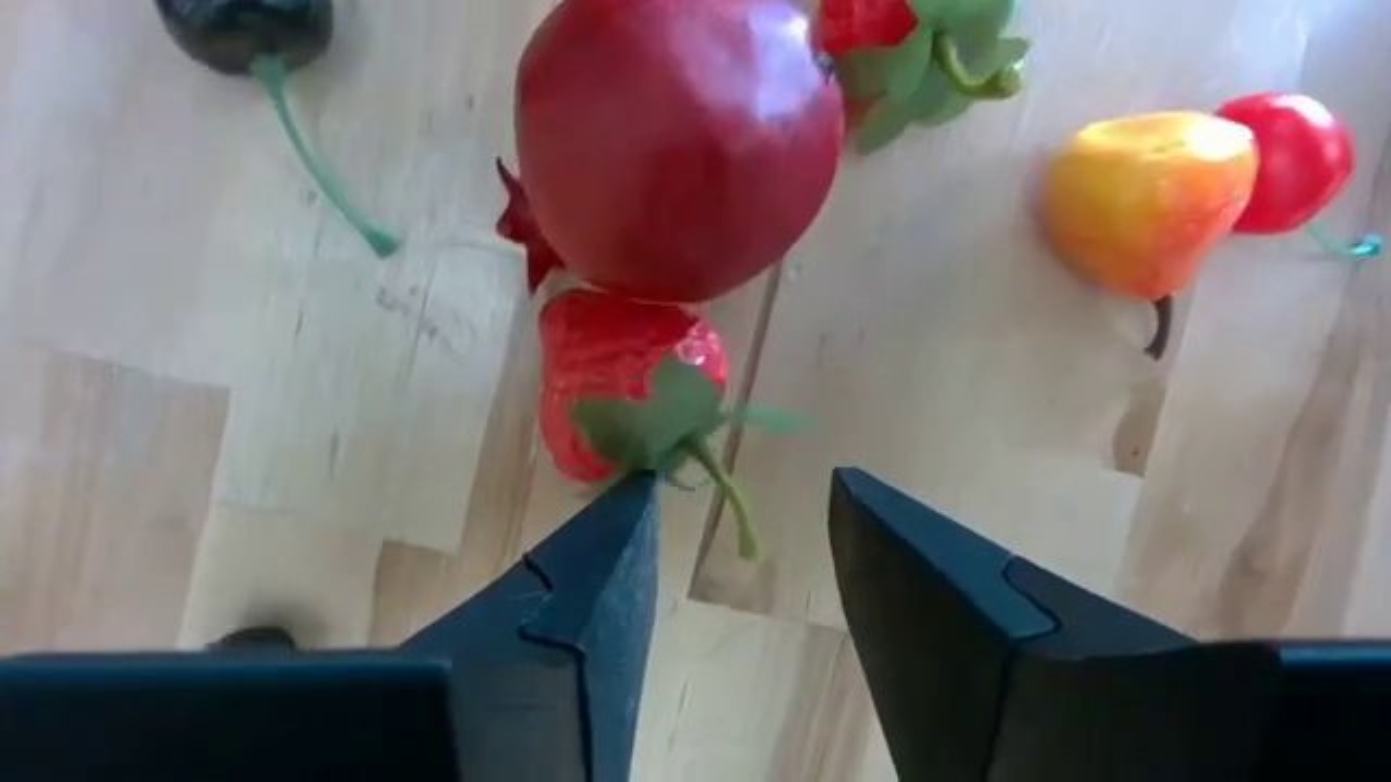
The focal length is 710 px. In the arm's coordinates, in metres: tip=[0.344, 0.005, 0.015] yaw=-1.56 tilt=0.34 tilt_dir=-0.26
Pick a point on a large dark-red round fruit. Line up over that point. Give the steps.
Large dark-red round fruit: at (679, 133)
Spot straight below the gripper: (734, 482)
Offset right in the picture ≈ -0.013 m
Offset up in the picture ≈ 0.049 m
Picture right, in the arm's axes = (cos(yaw), sin(yaw)) = (cos(-1.56), sin(-1.56)) = (0.011, -1.000)
Picture up, in the arm's axes = (-sin(yaw), cos(yaw)) = (1.000, 0.011)
Move = offset right · picture right + offset up · picture up = -0.013 · (0.011, -1.000) + 0.049 · (1.000, 0.011) = (0.049, 0.014) m
Target = tip + move = (0.344, 0.005) + (0.049, 0.014) = (0.393, 0.019) m
Length of the move = √(0.049² + 0.014²) = 0.051 m
Lined up before the move (within 0.02 m)? 0.051 ≥ 0.02, so no
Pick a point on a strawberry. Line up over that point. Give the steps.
Strawberry: at (627, 402)
Spot straight below the gripper: (734, 482)
Offset right in the picture ≈ -0.020 m
Offset up in the picture ≈ 0.017 m
Picture right, in the arm's axes = (cos(yaw), sin(yaw)) = (cos(-1.56), sin(-1.56)) = (0.011, -1.000)
Picture up, in the arm's axes = (-sin(yaw), cos(yaw)) = (1.000, 0.011)
Move = offset right · picture right + offset up · picture up = -0.020 · (0.011, -1.000) + 0.017 · (1.000, 0.011) = (0.017, 0.020) m
Target = tip + move = (0.344, 0.005) + (0.017, 0.020) = (0.361, 0.025) m
Length of the move = √(0.017² + 0.020²) = 0.026 m
Lined up before the move (within 0.02 m)? 0.026 ≥ 0.02, so no
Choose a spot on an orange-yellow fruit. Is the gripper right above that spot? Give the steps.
Orange-yellow fruit: at (1148, 196)
Spot straight below the gripper: (734, 482)
Offset right in the picture ≈ 0.066 m
Offset up in the picture ≈ 0.050 m
Picture right, in the arm's axes = (cos(yaw), sin(yaw)) = (cos(-1.56), sin(-1.56)) = (0.011, -1.000)
Picture up, in the arm's axes = (-sin(yaw), cos(yaw)) = (1.000, 0.011)
Move = offset right · picture right + offset up · picture up = 0.066 · (0.011, -1.000) + 0.050 · (1.000, 0.011) = (0.051, -0.065) m
Target = tip + move = (0.344, 0.005) + (0.051, -0.065) = (0.395, -0.060) m
Length of the move = √(0.051² + (-0.065)²) = 0.083 m
Lined up (within 0.02 m)? 0.083 ≥ 0.02, so no
